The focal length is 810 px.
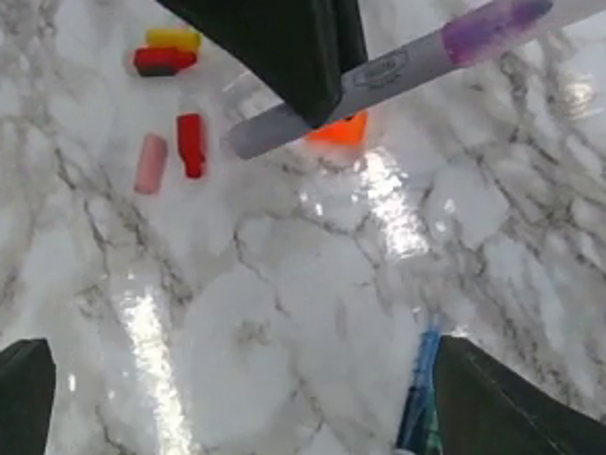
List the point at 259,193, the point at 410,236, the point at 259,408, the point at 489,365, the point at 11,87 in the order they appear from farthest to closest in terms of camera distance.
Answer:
the point at 11,87 > the point at 259,193 > the point at 410,236 > the point at 259,408 > the point at 489,365

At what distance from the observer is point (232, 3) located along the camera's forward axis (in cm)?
22.2

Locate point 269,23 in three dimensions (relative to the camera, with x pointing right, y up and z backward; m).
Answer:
(-0.009, 0.054, -0.218)

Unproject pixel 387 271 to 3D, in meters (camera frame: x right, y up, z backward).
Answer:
(0.039, -0.021, -0.380)

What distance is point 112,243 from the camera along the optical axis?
0.413m

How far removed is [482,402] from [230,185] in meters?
0.311

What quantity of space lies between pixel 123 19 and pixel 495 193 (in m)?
0.243

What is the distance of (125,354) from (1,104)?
0.181 metres

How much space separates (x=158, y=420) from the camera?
1.206 feet

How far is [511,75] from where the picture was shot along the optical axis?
0.415 metres

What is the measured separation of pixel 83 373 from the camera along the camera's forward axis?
0.384m

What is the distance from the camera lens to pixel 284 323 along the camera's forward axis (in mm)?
378

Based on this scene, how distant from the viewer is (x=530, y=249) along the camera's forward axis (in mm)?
373

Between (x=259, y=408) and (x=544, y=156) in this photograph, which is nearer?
(x=259, y=408)

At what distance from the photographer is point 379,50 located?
0.436 meters

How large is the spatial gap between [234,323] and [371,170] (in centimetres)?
10.1

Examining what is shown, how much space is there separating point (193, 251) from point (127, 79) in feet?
0.393

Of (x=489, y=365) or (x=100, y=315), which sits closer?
(x=489, y=365)

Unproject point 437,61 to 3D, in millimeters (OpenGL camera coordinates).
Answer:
(32, 40, -199)

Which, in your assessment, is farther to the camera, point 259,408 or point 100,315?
point 100,315

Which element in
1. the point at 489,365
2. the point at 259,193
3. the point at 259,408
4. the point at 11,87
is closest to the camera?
the point at 489,365

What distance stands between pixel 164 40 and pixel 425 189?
0.562 ft

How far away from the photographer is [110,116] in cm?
45.0
